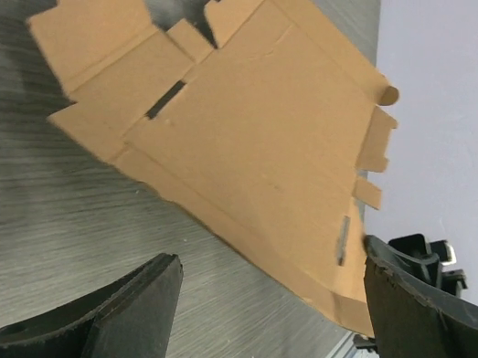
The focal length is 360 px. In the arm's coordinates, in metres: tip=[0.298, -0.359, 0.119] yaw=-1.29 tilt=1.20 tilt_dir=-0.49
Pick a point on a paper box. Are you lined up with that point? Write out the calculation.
Paper box: pixel (253, 131)
Spot straight below the gripper: (108, 240)
Offset right in the image ~ 0.052 m
Offset up in the image ~ 0.061 m
Image right, in the arm's axes = (cos(yaw), sin(yaw)) = (cos(-1.29), sin(-1.29)) = (0.277, -0.961)
Image up, in the arm's axes = (-sin(yaw), cos(yaw)) = (0.961, 0.277)
Move = offset right * image right + offset up * image up = 0.052 * (0.277, -0.961) + 0.061 * (0.961, 0.277) = (0.073, -0.033) m
Goal = tip + move = (0.298, -0.359) + (0.073, -0.033) = (0.371, -0.392) m
Length of the move = sqrt(0.073**2 + (-0.033)**2) = 0.080 m
Lined up (within 0.02 m)? 0.080 >= 0.02, so no
